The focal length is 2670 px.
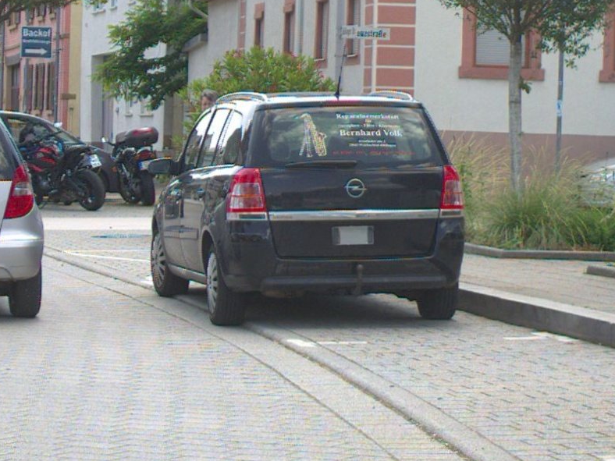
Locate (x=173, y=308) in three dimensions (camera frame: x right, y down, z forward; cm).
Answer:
(-99, 58, 1987)

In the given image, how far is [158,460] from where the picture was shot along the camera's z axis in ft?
37.9

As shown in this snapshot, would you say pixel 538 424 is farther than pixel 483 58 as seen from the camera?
No

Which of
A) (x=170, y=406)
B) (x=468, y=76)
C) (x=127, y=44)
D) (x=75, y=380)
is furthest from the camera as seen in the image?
(x=127, y=44)

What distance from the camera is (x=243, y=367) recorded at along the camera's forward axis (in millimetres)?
15781

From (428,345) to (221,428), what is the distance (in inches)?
170

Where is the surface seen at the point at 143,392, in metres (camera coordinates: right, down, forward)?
(-0.89, 0.87, 14.50)

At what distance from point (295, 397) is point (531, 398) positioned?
1.26 m

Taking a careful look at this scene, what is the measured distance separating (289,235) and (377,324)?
37.7 inches

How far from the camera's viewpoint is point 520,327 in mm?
18243

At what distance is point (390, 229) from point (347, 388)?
3626 mm

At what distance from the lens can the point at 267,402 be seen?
45.6 feet

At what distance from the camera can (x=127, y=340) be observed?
57.7 ft

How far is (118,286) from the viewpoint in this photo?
22.6 m

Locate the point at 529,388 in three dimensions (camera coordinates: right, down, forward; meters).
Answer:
(1.18, 0.84, 14.28)

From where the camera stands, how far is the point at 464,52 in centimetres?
4225

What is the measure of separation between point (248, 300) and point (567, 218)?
828 cm

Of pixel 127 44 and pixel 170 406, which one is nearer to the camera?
pixel 170 406

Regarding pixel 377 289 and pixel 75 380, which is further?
pixel 377 289

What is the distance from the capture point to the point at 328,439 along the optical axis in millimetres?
12356

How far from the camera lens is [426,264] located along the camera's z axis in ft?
59.0

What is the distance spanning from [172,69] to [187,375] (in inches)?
1837

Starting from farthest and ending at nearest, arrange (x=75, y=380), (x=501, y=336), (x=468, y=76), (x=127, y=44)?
(x=127, y=44), (x=468, y=76), (x=501, y=336), (x=75, y=380)
